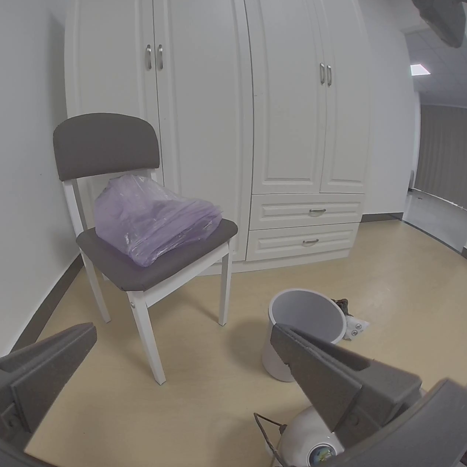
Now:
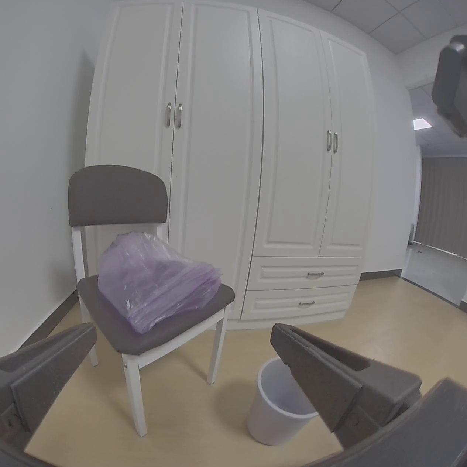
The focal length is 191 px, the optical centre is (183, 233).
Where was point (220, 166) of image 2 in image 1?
[209, 103]
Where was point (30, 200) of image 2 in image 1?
[17, 168]
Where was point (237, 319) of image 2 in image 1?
[243, 261]
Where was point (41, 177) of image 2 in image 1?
[26, 144]
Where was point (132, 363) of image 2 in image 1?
[139, 301]
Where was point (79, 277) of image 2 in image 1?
[78, 231]
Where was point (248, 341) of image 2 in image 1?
[255, 282]
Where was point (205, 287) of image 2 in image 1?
[205, 220]
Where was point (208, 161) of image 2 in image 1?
[196, 99]
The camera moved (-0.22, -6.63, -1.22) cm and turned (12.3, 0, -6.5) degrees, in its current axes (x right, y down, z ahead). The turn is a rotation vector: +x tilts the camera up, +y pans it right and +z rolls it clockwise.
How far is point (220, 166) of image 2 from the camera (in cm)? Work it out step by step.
Match in image 1: (209, 103)
Lens distortion: too large to triangulate
Depth ≈ 79.3 cm
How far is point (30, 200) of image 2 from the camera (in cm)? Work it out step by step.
Match in image 1: (17, 168)
Lens distortion: too large to triangulate
Depth ≈ 69.9 cm
